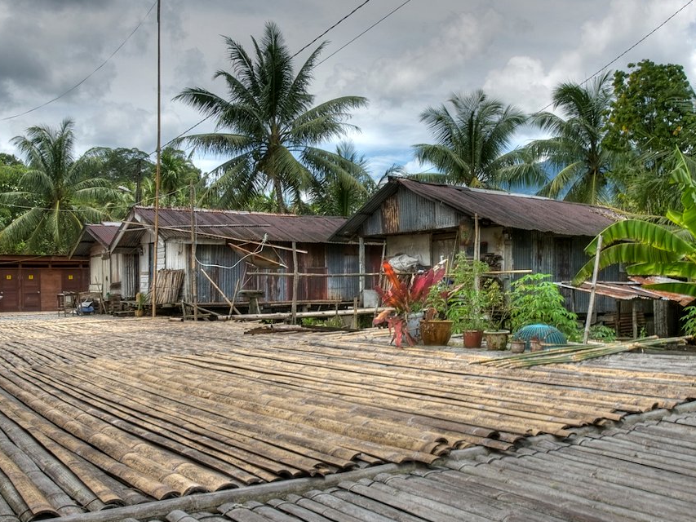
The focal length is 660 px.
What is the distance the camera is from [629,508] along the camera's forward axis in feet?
8.02

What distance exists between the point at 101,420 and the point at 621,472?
3.22m

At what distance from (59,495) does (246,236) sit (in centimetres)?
1659

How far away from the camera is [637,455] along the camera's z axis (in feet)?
10.3

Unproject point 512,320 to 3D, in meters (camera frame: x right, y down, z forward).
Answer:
(2.36, 0.85, 9.35)

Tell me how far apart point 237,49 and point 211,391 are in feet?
66.2

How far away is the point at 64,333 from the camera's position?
12394 mm

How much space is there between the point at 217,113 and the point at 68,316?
8455 millimetres

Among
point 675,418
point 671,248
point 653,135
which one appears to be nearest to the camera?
point 675,418

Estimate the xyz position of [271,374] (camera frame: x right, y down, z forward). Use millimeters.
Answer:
(-710, 1059, 6152)

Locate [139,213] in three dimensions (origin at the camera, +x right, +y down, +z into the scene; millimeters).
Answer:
(-6124, -1407, 19755)

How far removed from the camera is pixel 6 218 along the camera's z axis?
33.1 m

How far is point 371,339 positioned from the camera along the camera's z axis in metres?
9.42

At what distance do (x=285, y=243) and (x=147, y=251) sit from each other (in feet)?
14.8

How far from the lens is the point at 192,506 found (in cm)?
269

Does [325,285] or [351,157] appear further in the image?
[351,157]

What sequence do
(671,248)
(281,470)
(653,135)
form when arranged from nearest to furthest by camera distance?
(281,470) → (671,248) → (653,135)

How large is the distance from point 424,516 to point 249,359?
5.16 metres

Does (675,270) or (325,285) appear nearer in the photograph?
(675,270)

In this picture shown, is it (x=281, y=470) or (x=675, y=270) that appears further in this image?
(x=675, y=270)

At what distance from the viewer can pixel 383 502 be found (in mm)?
2649

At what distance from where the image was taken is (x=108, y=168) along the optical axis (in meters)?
46.5

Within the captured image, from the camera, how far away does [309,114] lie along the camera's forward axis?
23740 mm
